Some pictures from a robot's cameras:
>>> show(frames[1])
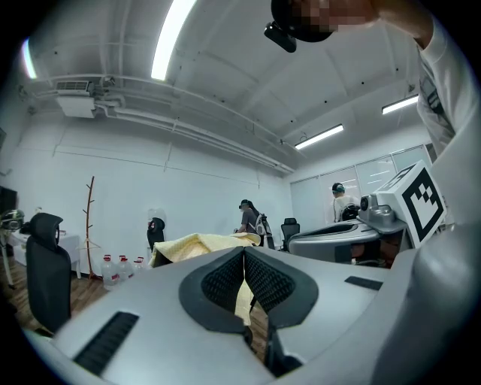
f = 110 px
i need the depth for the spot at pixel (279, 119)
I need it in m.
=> ~2.77 metres
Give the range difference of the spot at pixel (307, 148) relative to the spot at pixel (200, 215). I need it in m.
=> ~1.31 metres
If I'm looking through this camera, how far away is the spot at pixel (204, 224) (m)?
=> ~2.14 metres
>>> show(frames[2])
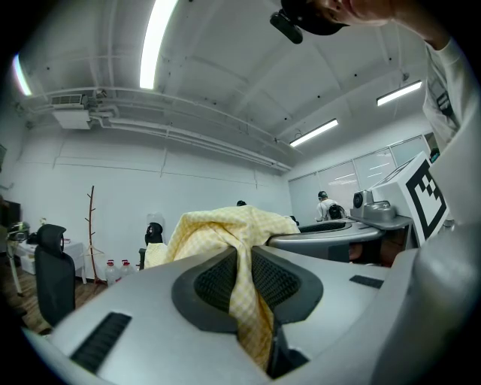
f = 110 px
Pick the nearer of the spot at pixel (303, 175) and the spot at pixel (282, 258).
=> the spot at pixel (282, 258)
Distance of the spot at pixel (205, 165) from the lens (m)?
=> ~2.53 metres
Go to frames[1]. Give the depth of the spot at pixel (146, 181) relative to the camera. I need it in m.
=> ~1.66 metres
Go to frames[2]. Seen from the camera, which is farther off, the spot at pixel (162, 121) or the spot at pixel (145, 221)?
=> the spot at pixel (162, 121)
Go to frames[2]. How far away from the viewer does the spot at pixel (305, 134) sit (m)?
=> ~2.25 metres
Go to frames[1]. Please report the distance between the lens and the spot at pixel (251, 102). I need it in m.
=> ~2.13 metres
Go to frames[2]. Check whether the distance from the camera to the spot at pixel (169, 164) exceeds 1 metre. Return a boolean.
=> true
